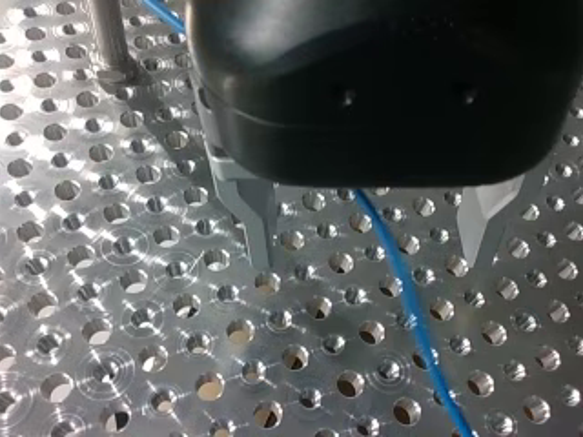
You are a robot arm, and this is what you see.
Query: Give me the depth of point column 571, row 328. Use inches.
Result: about 7.7 in
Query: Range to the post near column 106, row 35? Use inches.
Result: about 8.7 in
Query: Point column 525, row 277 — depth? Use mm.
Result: about 206 mm
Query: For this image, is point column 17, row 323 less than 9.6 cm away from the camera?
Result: no
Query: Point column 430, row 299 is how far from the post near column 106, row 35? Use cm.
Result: about 15.8 cm
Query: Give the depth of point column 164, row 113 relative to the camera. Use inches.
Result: about 9.1 in
